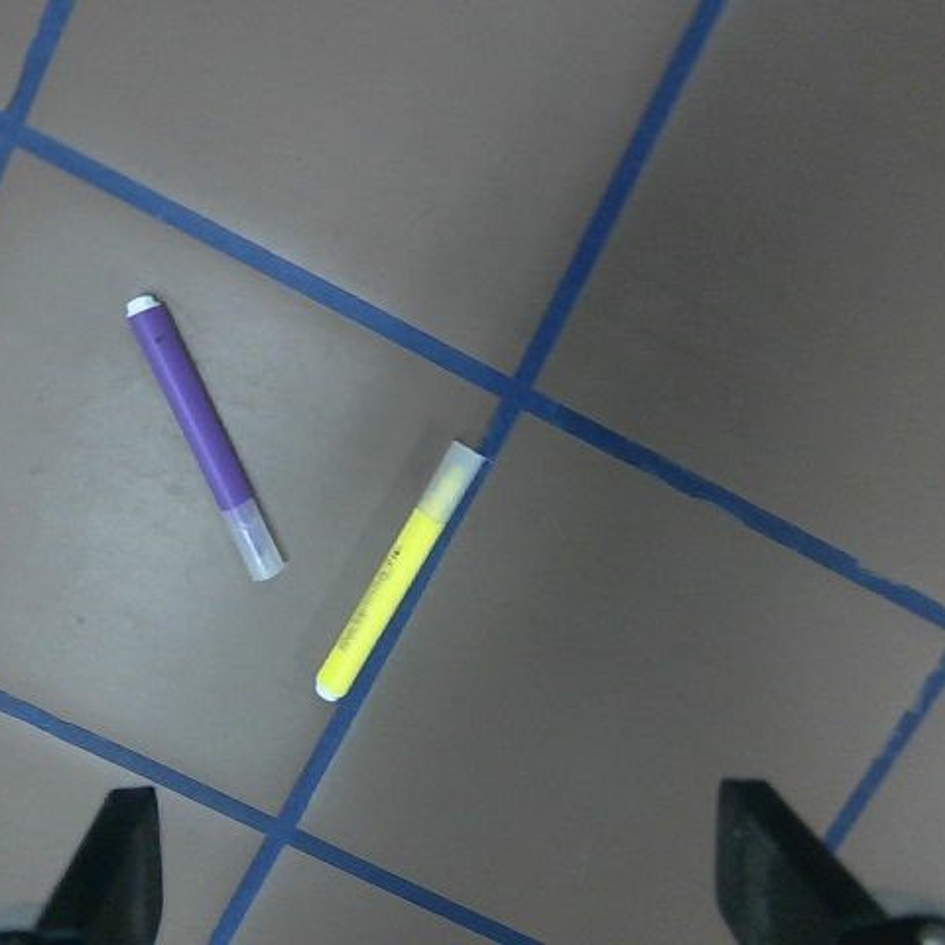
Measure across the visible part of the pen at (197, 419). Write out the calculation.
Physical size ≈ 13.2 cm
Edges: (138, 296), (273, 576)
Apparent size = sqrt((273 - 138)^2 + (576 - 296)^2) = 311 px
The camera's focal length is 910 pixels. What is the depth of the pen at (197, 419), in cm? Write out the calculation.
Distance = focal length * physical size / apparent size = 910 * 13.2 / 311 = 38.6 cm
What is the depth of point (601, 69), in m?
0.368
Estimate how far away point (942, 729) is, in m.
0.414
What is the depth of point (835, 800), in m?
0.422
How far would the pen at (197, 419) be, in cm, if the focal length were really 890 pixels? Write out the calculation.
Distance = focal length * physical size / apparent size = 890 * 13.2 / 311 = 37.8 cm
